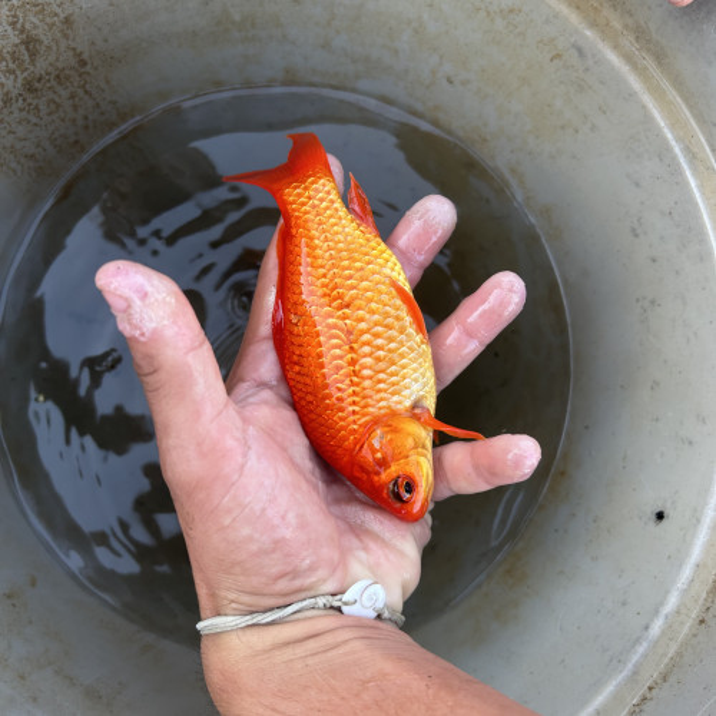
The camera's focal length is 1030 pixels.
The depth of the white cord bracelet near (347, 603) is 34.3 cm.
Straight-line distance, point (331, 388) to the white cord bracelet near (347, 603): 7.3 cm.
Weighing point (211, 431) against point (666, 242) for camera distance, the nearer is point (211, 431).
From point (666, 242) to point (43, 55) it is 25.8 cm.
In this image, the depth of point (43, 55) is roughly 40.7 cm.
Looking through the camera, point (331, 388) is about 33.3 cm away.
